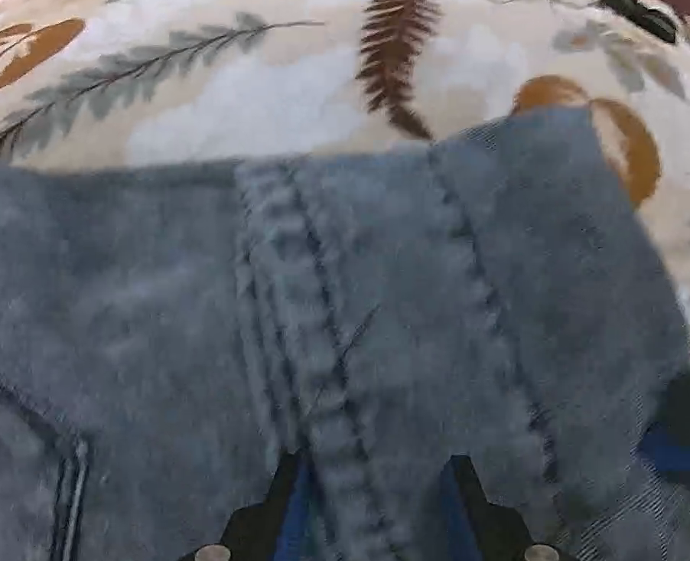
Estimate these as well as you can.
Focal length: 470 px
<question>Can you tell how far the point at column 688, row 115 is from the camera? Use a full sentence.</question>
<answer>From the lens, the point at column 688, row 115 is about 12.4 inches away.</answer>
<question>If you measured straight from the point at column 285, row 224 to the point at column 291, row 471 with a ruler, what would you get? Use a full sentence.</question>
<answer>The segment joining the point at column 285, row 224 and the point at column 291, row 471 has a length of 3.0 inches.</answer>
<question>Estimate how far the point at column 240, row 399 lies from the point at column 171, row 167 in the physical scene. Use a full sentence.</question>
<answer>The actual distance between the point at column 171, row 167 and the point at column 240, row 399 is close to 3.8 inches.</answer>
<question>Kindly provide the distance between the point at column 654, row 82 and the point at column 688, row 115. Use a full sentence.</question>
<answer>distance from the point at column 654, row 82 to the point at column 688, row 115 is roughly 1.7 inches</answer>
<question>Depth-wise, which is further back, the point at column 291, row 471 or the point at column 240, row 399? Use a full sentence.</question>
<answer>Comparing the point at column 240, row 399 and the point at column 291, row 471, the more distant object is the point at column 240, row 399.</answer>
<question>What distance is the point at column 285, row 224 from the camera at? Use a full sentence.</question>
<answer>The depth at the point at column 285, row 224 is 5.8 inches.</answer>
